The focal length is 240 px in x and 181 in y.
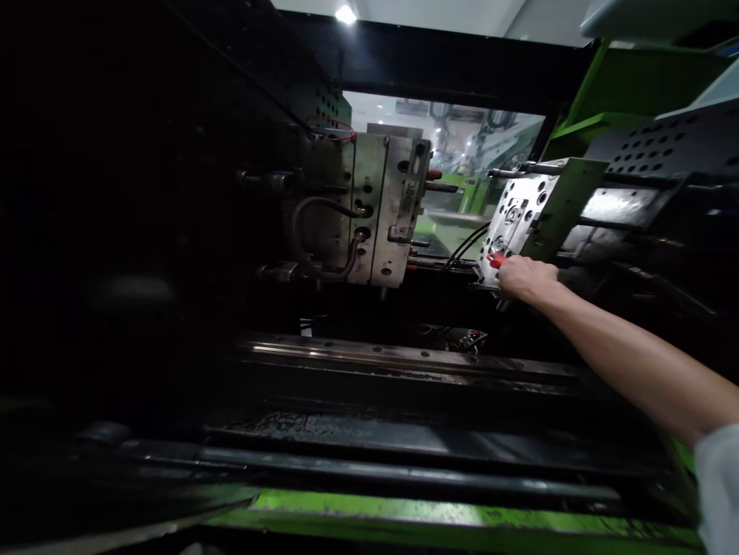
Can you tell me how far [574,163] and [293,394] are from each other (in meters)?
0.692

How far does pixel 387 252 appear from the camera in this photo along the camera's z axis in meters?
0.481

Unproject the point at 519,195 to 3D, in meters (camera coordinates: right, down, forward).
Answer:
(0.320, -0.232, 0.480)

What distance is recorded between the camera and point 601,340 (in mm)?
230

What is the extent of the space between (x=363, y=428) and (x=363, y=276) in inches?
14.34

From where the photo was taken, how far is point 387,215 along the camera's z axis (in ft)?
1.435

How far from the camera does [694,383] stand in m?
0.178

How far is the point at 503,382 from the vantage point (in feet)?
1.222

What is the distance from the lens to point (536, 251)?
0.429 m

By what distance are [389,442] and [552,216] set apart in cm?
57.9

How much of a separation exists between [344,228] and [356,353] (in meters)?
0.295

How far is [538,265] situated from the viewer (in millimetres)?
345

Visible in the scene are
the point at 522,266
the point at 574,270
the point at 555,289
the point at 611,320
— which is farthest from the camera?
the point at 574,270

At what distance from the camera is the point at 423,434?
16.00 inches

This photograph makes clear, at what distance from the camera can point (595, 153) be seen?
0.629 metres

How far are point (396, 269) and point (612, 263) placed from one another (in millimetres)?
431

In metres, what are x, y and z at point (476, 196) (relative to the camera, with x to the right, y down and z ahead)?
(1.209, -1.203, 2.588)

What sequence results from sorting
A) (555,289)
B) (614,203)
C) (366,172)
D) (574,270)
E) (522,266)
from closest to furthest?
(555,289) < (522,266) < (366,172) < (614,203) < (574,270)

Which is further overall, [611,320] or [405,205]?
[405,205]

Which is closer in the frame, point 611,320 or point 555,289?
point 611,320

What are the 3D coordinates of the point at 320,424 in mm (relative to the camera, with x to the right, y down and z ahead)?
(-83, 337, 425)

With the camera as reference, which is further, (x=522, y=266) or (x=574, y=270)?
(x=574, y=270)

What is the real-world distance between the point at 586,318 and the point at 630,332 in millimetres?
39
